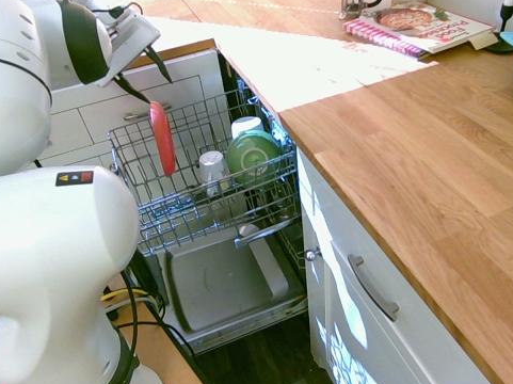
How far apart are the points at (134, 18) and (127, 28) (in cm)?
2.9
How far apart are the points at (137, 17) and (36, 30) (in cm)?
46.8
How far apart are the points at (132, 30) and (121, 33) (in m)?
0.03
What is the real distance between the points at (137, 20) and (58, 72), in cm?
46.5
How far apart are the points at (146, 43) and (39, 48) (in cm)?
47.3
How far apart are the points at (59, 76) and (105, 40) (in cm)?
7.8
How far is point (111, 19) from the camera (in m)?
0.94
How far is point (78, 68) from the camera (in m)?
0.55
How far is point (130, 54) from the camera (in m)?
0.97
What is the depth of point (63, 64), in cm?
53.7
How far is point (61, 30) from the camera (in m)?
0.52
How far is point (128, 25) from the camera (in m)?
0.96
